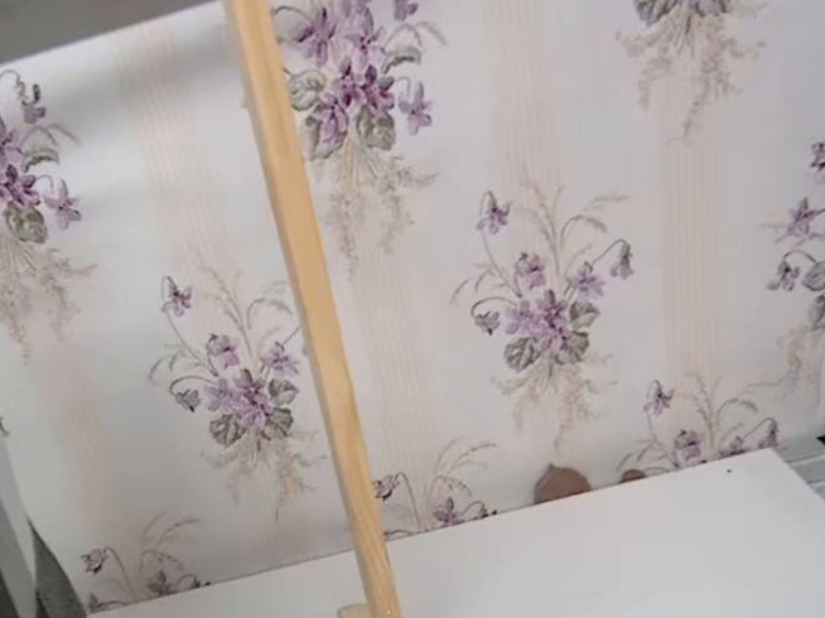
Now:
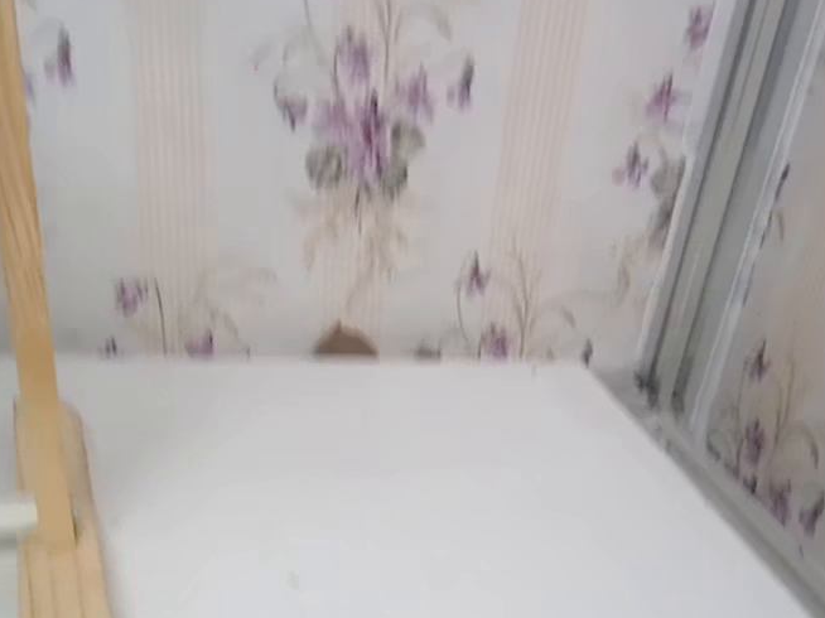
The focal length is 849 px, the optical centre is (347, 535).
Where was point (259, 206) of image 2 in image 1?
[473, 397]
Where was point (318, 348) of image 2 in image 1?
[540, 490]
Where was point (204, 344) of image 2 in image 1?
[449, 509]
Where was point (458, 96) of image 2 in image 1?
[620, 271]
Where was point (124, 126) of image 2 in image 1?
[363, 372]
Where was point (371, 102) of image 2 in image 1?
[550, 298]
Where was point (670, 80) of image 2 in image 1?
[806, 202]
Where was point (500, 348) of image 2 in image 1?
[693, 448]
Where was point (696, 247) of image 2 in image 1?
out of view
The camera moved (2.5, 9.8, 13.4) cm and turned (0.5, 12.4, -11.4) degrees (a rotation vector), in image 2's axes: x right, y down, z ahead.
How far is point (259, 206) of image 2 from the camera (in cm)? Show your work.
Match in image 1: (473, 397)
Lens distortion: small, but non-square pixels can throw off triangulation
Depth by eye ≈ 49.9 cm
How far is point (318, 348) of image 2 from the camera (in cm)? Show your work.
Match in image 1: (540, 490)
Lens distortion: small, but non-square pixels can throw off triangulation
Depth by eye ≈ 54.5 cm
